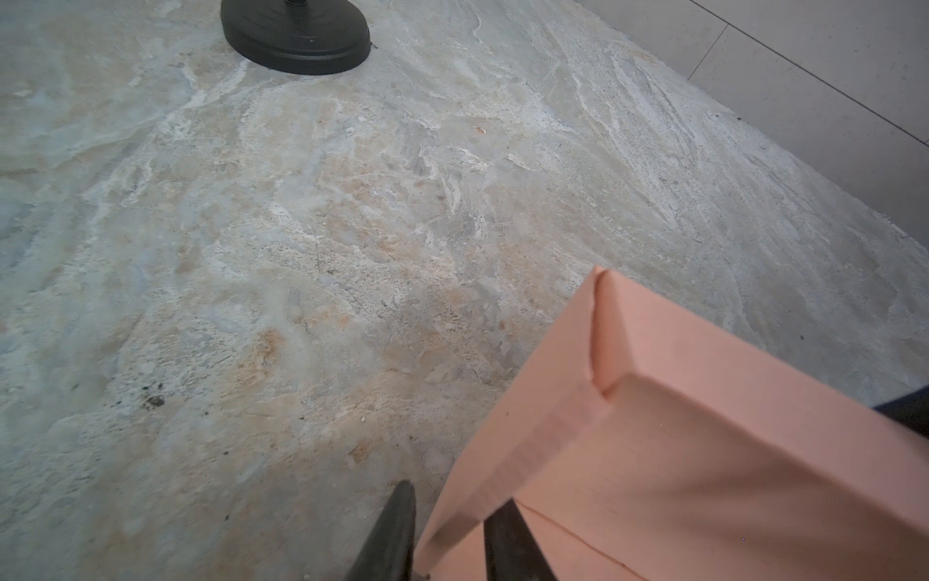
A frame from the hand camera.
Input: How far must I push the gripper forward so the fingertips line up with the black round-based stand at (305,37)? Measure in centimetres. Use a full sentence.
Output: Looking down the gripper's axis, the fingertips are behind the black round-based stand at (305,37) by 25.5 centimetres.
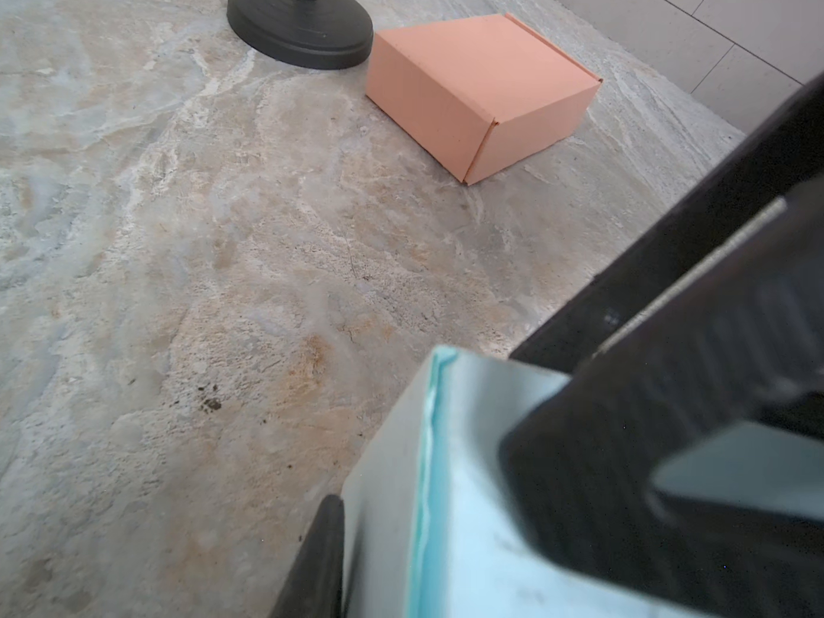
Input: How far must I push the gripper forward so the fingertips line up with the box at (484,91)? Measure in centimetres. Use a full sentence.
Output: Looking down the gripper's axis, the fingertips are behind the box at (484,91) by 20.8 centimetres.
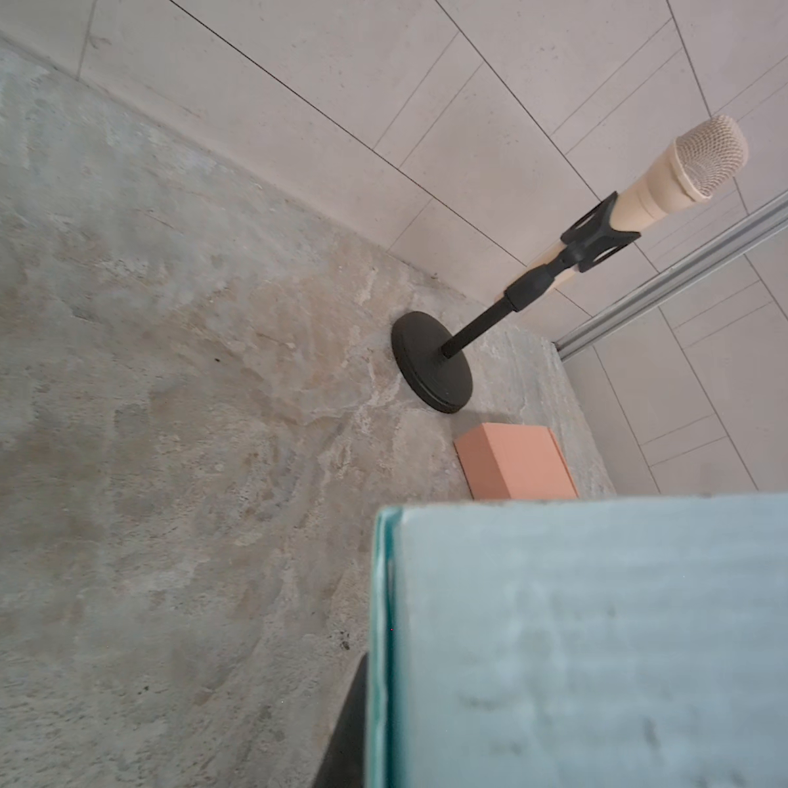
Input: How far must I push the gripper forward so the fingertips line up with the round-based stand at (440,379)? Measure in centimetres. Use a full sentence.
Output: Looking down the gripper's axis, the fingertips are behind the round-based stand at (440,379) by 36.9 centimetres.
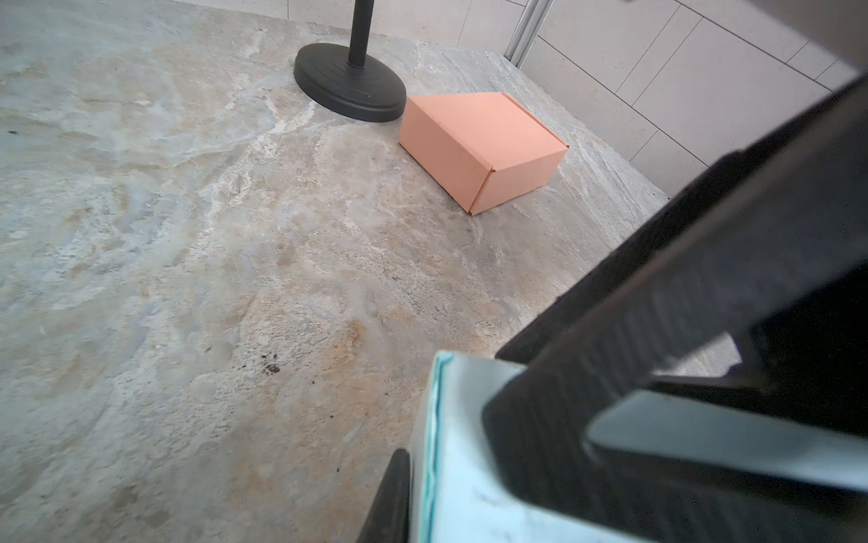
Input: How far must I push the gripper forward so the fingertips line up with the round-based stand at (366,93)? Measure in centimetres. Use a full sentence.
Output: Looking down the gripper's axis, the fingertips are behind the round-based stand at (366,93) by 28.4 centimetres.
